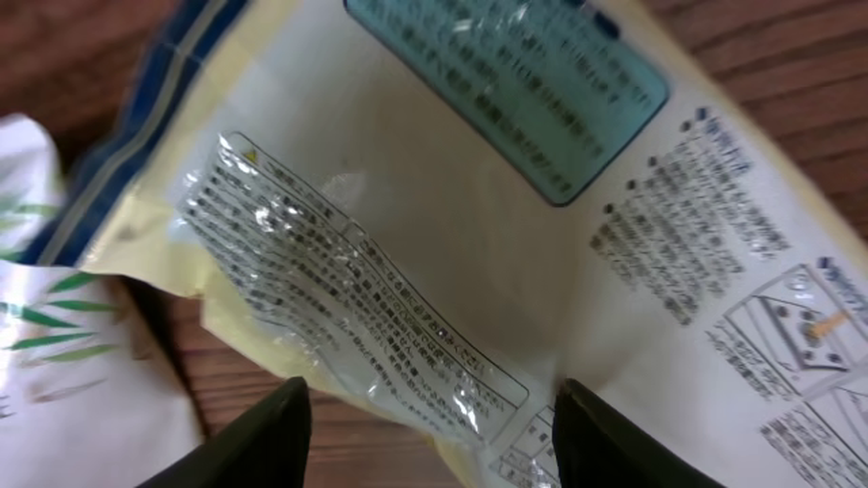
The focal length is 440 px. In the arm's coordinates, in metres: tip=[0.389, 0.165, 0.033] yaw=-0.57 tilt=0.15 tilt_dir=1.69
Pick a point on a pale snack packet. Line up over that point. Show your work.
Pale snack packet: at (98, 414)
Going straight down, the gripper lands at: (432, 380)
Error right in the image ≈ -0.096 m
Error up in the image ≈ -0.022 m
Image right, in the arm's axes = (cos(yaw), sin(yaw)) = (cos(-0.57), sin(-0.57)) = (0.842, -0.540)
Image up, in the arm's axes = (-sin(yaw), cos(yaw)) = (0.540, 0.842)
Move = error right × image right + error up × image up = -0.096 × (0.842, -0.540) + (-0.022) × (0.540, 0.842) = (-0.093, 0.033) m
New position = tip + move = (0.389, 0.165) + (-0.093, 0.033) = (0.296, 0.198) m
Length of the move = √((-0.093)² + 0.033²) = 0.099 m
Lined up already (within 0.02 m)? 0.099 ≥ 0.02, so no
